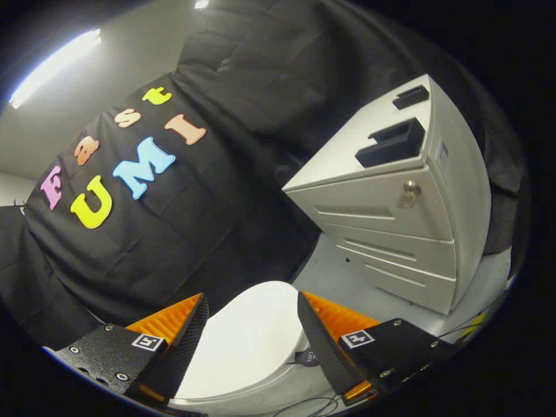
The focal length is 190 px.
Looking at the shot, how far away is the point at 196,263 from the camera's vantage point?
3.185ft

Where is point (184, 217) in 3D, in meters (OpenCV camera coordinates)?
(-0.540, 0.057, 1.007)

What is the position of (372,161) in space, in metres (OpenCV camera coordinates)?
(0.110, -0.062, 0.195)

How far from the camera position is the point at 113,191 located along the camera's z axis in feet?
2.770

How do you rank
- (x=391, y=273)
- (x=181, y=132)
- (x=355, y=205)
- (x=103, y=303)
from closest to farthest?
(x=355, y=205) → (x=391, y=273) → (x=103, y=303) → (x=181, y=132)

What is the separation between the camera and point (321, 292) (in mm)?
863

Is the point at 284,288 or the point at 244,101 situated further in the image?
the point at 244,101

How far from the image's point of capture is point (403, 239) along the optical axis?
0.258 meters

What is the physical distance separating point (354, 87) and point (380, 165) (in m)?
0.799

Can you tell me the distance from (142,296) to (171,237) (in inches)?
18.54

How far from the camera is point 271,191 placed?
1268mm

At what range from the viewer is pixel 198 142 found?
1.138 meters

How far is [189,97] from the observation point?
113.1cm

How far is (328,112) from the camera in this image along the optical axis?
85.6 centimetres

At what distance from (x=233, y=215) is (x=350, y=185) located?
945 millimetres

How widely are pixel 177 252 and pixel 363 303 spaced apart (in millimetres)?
992

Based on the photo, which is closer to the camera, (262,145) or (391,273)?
(391,273)
